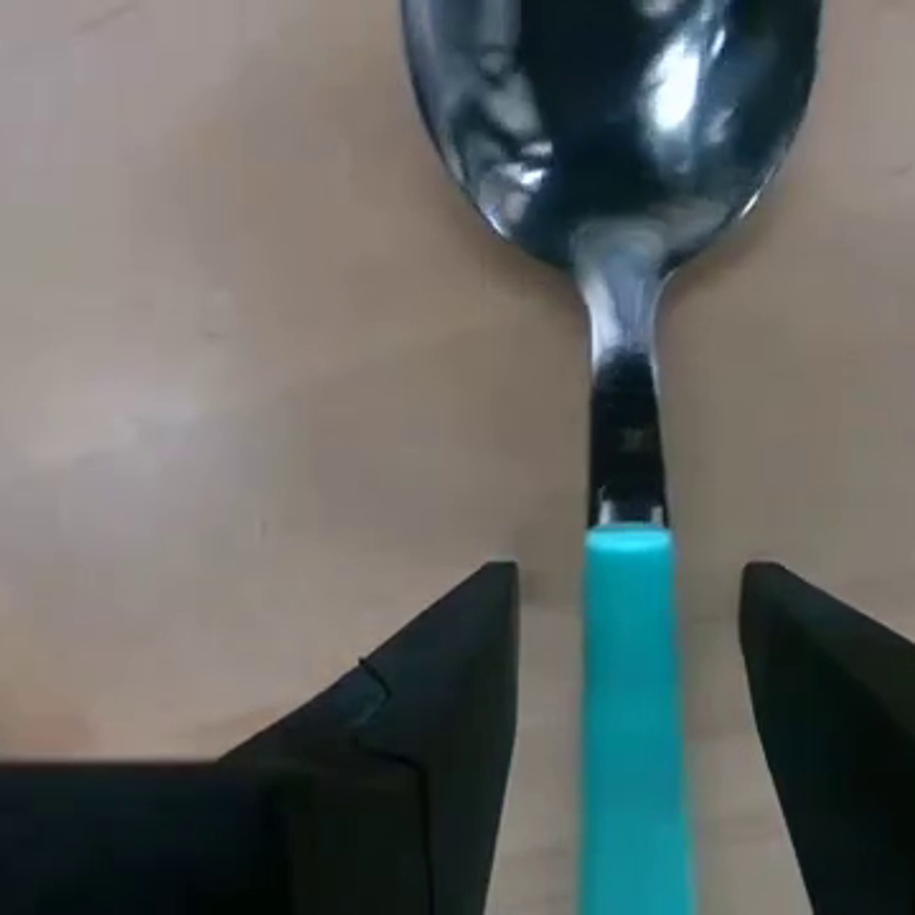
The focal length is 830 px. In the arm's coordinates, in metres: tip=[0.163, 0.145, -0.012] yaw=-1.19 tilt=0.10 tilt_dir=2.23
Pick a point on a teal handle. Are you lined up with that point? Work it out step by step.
Teal handle: at (621, 735)
Going straight down, the gripper lands at: (643, 608)
Error right in the picture ≈ -0.002 m
Error up in the picture ≈ -0.006 m
Picture right, in the arm's axes = (cos(yaw), sin(yaw)) = (cos(-1.19), sin(-1.19)) = (0.372, -0.928)
Picture up, in the arm's axes = (-sin(yaw), cos(yaw)) = (0.928, 0.372)
Move = error right * picture right + error up * picture up = -0.002 * (0.372, -0.928) + (-0.006) * (0.928, 0.372) = (-0.006, 0.000) m
Target = tip + move = (0.163, 0.145) + (-0.006, 0.000) = (0.157, 0.145) m
Distance to move = sqrt((-0.006)^2 + 0.000^2) = 0.006 m
Lined up (within 0.02 m)? 0.006 < 0.02, so yes
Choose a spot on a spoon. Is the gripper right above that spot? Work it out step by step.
Spoon: at (608, 105)
Going straight down, the gripper lands at: (643, 608)
Error right in the picture ≈ -0.005 m
Error up in the picture ≈ 0.061 m
Picture right, in the arm's axes = (cos(yaw), sin(yaw)) = (cos(-1.19), sin(-1.19)) = (0.372, -0.928)
Picture up, in the arm's axes = (-sin(yaw), cos(yaw)) = (0.928, 0.372)
Move = error right * picture right + error up * picture up = -0.005 * (0.372, -0.928) + 0.061 * (0.928, 0.372) = (0.055, 0.027) m
Target = tip + move = (0.163, 0.145) + (0.055, 0.027) = (0.218, 0.172) m
Distance to move = sqrt(0.055^2 + 0.027^2) = 0.061 m
Lined up (within 0.02 m)? 0.061 >= 0.02, so no
